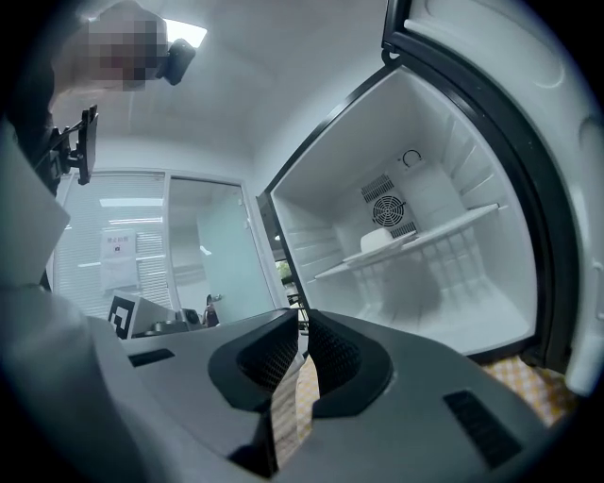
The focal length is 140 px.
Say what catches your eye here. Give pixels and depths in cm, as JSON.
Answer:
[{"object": "plate", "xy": [381, 248], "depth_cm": 21.1}]

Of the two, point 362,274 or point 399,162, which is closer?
point 399,162

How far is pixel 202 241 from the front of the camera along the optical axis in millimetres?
1284

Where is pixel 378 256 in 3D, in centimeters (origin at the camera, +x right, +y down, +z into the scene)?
(13.1, 2.4, 22.3)

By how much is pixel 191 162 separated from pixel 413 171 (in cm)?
204.6

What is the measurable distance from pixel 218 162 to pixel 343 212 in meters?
1.932

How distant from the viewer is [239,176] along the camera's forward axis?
1.740 metres

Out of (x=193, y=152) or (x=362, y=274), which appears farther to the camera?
(x=193, y=152)

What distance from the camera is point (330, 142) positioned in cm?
24.1

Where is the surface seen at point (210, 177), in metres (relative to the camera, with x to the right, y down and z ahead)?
(-1.080, -0.765, 1.456)

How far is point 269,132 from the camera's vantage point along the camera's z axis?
170.9 cm

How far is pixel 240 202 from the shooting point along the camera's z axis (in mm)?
1732

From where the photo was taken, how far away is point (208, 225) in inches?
54.00

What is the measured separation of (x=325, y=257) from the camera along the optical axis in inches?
14.91

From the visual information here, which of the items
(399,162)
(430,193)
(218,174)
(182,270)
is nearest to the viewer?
(430,193)

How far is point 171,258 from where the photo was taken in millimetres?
958

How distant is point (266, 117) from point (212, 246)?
2020 mm

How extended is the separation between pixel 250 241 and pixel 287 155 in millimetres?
1097
